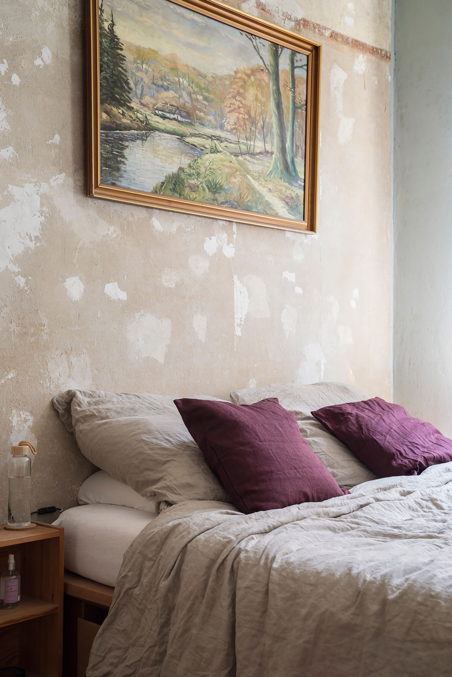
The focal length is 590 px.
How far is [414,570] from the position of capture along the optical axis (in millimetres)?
1253

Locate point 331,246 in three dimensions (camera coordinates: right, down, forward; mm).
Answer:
(585, -512, 3287)

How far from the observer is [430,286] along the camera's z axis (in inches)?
141

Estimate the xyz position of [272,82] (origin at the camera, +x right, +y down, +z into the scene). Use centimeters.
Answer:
(23, -128, 296)

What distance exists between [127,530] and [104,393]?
1.96 ft

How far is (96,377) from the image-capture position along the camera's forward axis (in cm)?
226

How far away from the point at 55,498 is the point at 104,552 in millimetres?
448

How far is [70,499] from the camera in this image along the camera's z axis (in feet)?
7.09

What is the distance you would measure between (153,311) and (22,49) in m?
1.06

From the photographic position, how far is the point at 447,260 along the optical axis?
3535mm

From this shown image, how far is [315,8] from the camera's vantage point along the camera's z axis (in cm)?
320

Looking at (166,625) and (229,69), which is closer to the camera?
(166,625)

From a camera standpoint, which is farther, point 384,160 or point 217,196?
point 384,160

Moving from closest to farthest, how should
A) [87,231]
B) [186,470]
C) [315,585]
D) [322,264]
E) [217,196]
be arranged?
1. [315,585]
2. [186,470]
3. [87,231]
4. [217,196]
5. [322,264]

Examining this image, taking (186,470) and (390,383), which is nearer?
(186,470)

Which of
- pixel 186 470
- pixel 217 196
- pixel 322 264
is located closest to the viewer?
pixel 186 470

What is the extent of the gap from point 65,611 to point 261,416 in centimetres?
88

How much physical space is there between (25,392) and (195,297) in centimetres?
87

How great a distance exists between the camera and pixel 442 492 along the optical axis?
2.01m

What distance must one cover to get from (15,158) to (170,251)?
0.72 metres

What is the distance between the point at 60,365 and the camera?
2154mm

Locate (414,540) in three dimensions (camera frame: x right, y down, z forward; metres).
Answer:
(0.49, 0.52, 1.53)

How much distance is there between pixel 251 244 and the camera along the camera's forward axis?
287 cm
